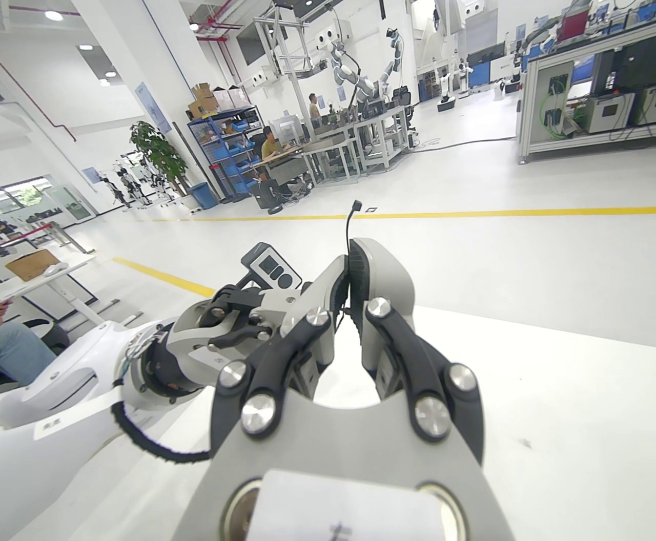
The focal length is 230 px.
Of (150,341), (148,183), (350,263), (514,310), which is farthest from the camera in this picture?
(148,183)

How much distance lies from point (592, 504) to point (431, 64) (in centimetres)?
732.1

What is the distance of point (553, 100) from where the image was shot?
2177mm

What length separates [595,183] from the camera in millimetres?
1837

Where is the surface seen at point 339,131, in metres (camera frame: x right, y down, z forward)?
(-0.131, -1.962, 3.680)

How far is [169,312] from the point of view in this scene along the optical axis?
205.1cm

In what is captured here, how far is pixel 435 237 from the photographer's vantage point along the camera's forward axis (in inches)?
74.10

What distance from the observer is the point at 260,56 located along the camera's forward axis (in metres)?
5.848

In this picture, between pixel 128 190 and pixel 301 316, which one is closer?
pixel 301 316

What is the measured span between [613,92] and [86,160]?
941.7 cm

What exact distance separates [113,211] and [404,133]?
7745 millimetres

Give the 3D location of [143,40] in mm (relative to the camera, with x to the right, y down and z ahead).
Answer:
(-3250, -3377, 3606)

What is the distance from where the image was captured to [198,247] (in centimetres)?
326.5

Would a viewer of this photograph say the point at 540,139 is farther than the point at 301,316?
Yes

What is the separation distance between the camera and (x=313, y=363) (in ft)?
0.274

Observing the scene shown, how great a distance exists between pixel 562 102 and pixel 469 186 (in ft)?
3.490

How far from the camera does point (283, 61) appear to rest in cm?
358.2
